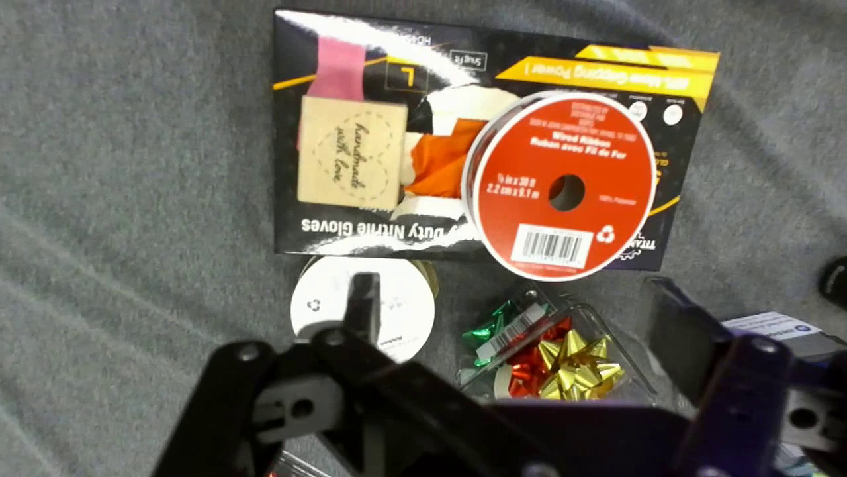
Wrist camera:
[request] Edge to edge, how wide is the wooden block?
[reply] Roughly 5.0 cm.
